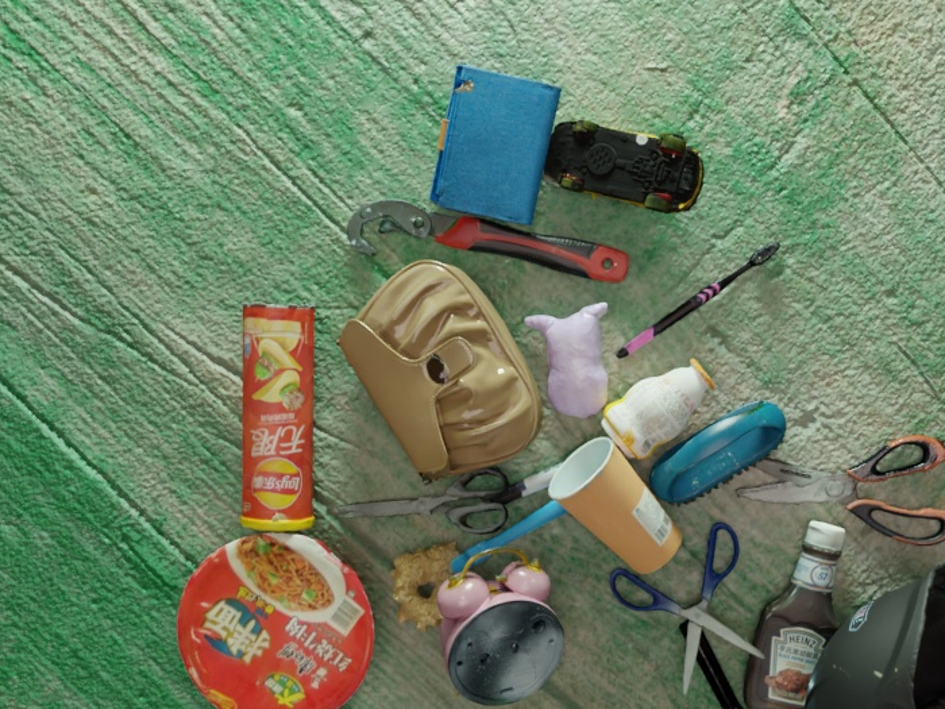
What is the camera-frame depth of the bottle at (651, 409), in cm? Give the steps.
Edge pixels: (614, 441), (707, 372)
True size parallel to the image plane ≈ 11.0 cm
Apparent size = √((707 - 614)² + (441 - 372)²) = 116 px
Focal length ≈ 1240 px
Distance from the camera = focal length × true size / apparent size = 1240 × 11.0 / 116 = 117.6 cm
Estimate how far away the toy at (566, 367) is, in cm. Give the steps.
Edge pixels: (584, 306), (584, 418)
True size parallel to the image plane ≈ 10.8 cm
Apparent size = 418 - 306 = 112 px
Distance from the camera = focal length × true size / apparent size = 1240 × 10.8 / 112 = 119.6 cm
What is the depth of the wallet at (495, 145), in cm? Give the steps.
Edge pixels: (509, 75), (477, 217)
True size parallel to the image plane ≈ 13.7 cm
Apparent size = √((509 - 477)² + (217 - 75)²) = 146 px
Distance from the camera = focal length × true size / apparent size = 1240 × 13.7 / 146 = 116.4 cm
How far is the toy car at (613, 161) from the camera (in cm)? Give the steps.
Edge pixels: (548, 147), (703, 183)
True size parallel to the image plane ≈ 14.9 cm
Apparent size = √((703 - 548)² + (183 - 147)²) = 159 px
Distance from the camera = focal length × true size / apparent size = 1240 × 14.9 / 159 = 116.2 cm
